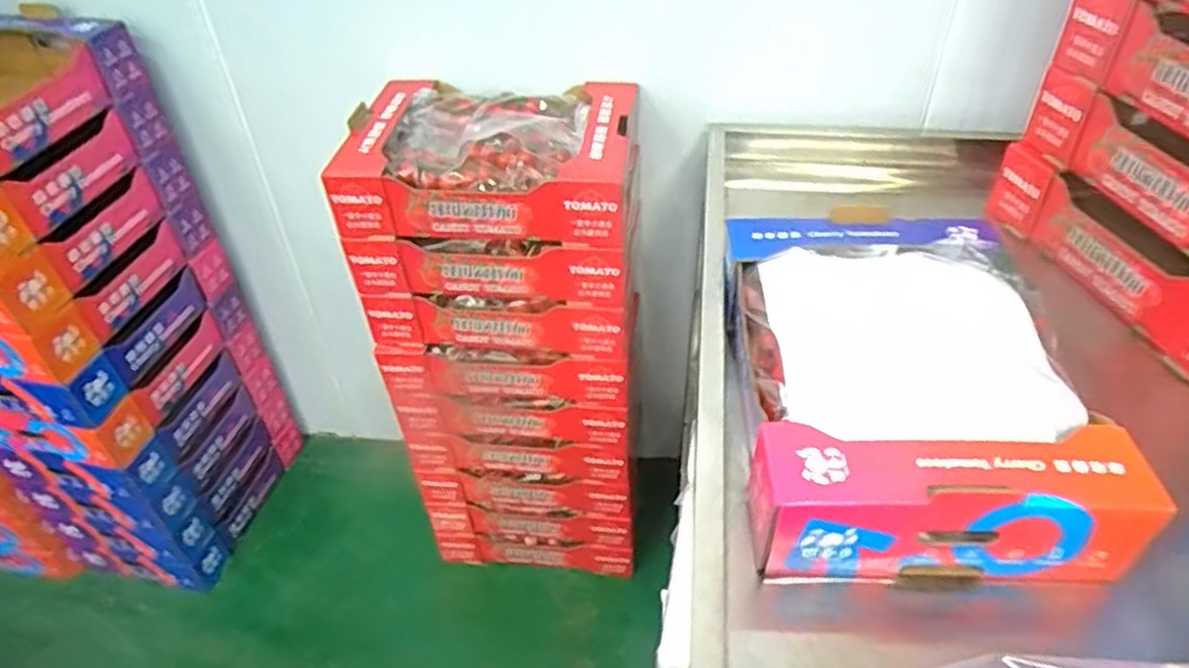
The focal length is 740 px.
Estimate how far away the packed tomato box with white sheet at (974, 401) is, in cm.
72.6
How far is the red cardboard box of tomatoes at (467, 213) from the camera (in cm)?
107.6
